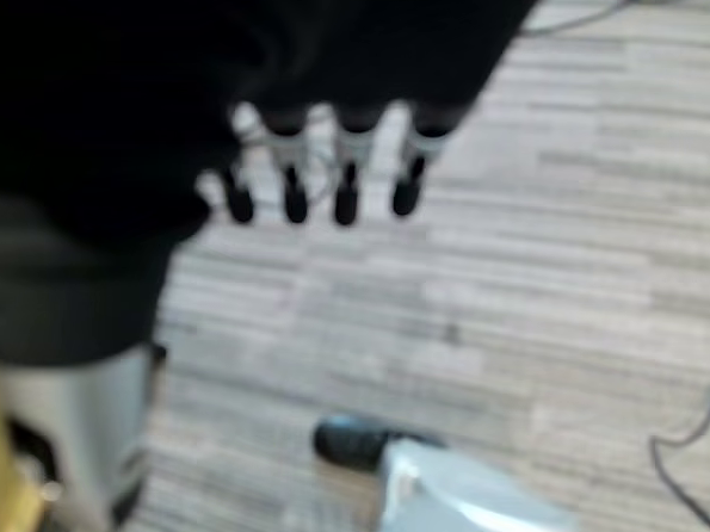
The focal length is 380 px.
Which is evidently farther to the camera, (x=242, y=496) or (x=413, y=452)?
(x=242, y=496)

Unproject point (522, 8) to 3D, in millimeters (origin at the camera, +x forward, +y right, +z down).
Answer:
(77, 32, -50)

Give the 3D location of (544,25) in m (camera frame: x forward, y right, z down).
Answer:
(0.876, 0.414, -0.526)

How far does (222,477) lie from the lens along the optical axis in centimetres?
54.1

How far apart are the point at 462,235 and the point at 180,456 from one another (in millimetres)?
585

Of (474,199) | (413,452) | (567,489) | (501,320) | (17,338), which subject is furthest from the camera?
(474,199)

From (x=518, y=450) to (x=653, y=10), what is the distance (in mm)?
955

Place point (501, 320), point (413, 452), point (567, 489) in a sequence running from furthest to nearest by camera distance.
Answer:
1. point (501, 320)
2. point (567, 489)
3. point (413, 452)

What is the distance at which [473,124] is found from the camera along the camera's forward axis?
0.78 metres

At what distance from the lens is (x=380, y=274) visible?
0.66 m

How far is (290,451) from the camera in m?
0.55

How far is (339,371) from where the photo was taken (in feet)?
1.94

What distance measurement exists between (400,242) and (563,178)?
12.04 inches

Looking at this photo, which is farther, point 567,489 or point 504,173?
point 504,173

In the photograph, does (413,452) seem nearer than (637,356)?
Yes

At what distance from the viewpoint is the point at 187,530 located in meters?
0.52

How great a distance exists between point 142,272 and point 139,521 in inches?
25.90

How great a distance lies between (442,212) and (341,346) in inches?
11.87

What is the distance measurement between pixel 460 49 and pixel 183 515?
0.66 meters

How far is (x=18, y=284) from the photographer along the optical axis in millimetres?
61

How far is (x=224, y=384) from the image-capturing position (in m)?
0.60

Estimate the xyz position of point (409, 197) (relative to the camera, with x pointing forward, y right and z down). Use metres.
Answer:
(0.162, 0.023, -0.029)

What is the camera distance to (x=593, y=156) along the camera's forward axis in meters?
0.71
